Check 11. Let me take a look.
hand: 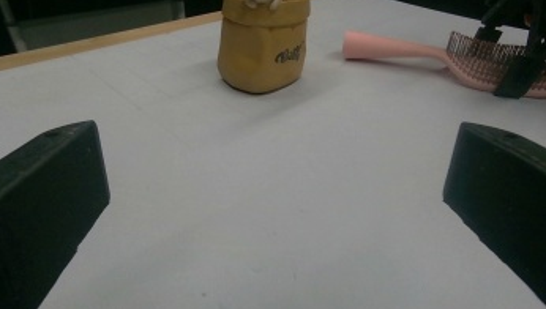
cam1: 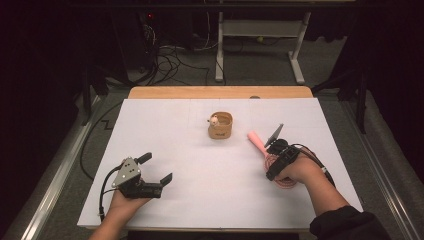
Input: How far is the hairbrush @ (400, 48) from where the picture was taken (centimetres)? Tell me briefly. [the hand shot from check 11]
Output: The range from the camera to the hairbrush @ (400, 48) is 36.1cm.
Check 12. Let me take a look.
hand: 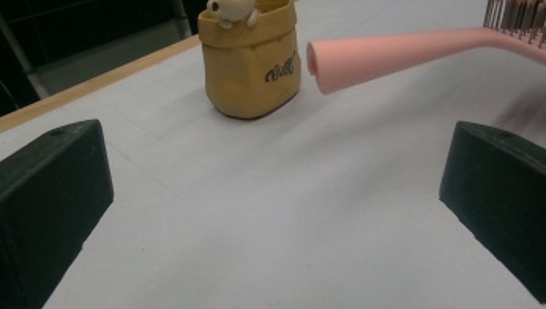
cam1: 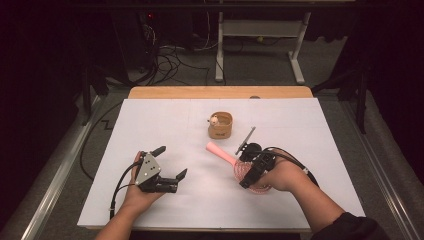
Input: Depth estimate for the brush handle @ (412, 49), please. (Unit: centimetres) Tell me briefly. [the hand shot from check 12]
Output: Measured from the camera, the brush handle @ (412, 49) is 19.6cm away.
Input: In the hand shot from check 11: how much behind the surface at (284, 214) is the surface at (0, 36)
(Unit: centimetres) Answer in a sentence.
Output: Taking the surface at (284, 214) as the reference, the surface at (0, 36) is farther away by 112.0cm.
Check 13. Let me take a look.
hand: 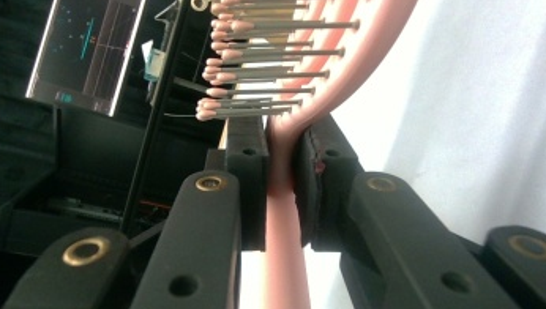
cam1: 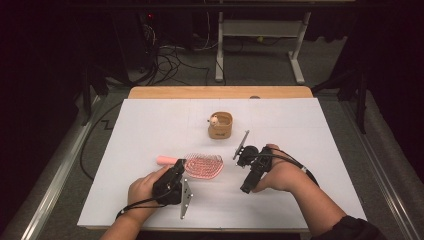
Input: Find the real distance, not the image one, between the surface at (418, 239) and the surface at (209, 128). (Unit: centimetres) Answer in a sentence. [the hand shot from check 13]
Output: Between the surface at (418, 239) and the surface at (209, 128), the distance is 171.2cm.
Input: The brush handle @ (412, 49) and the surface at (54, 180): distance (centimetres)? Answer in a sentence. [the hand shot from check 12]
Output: From the brush handle @ (412, 49) to the surface at (54, 180) it is 19.0cm.
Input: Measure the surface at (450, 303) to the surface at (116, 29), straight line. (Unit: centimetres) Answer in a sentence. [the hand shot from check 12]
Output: A string stretched from the surface at (450, 303) to the surface at (116, 29) would measure 182.4cm.
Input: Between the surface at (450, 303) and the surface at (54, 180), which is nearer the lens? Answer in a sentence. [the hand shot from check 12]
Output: Between the surface at (54, 180) and the surface at (450, 303), the one more in the foreground is the surface at (54, 180).
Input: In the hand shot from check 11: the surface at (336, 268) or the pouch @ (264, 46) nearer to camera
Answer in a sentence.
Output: The surface at (336, 268) and the pouch @ (264, 46) differ in depth, and the closer of them is the surface at (336, 268).
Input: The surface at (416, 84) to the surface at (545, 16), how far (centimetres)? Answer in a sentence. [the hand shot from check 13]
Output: Measured in 3D, the distance from the surface at (416, 84) to the surface at (545, 16) is 5.1cm.
